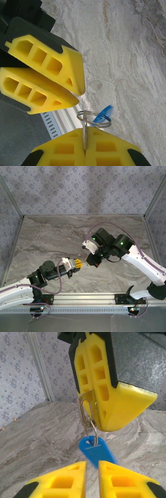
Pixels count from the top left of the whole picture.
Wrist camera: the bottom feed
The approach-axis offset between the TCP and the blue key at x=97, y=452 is 1.6 centimetres.
